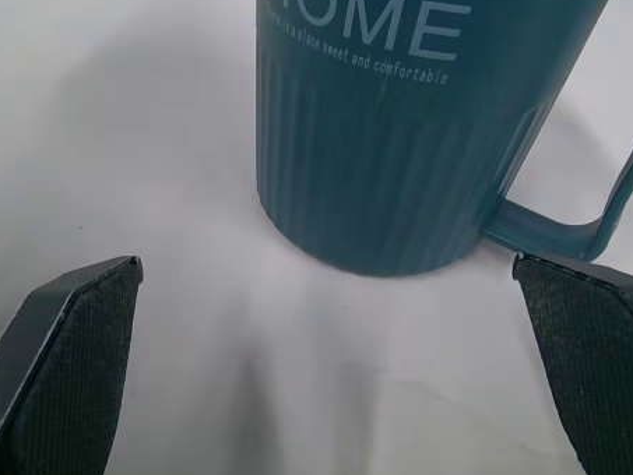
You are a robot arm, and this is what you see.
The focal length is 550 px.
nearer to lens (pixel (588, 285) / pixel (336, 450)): pixel (588, 285)
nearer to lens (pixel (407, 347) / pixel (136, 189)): pixel (407, 347)
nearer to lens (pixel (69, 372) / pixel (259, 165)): pixel (69, 372)
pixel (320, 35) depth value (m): 0.102
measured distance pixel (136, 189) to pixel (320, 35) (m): 0.085
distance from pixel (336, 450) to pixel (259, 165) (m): 0.081
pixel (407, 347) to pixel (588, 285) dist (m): 0.059
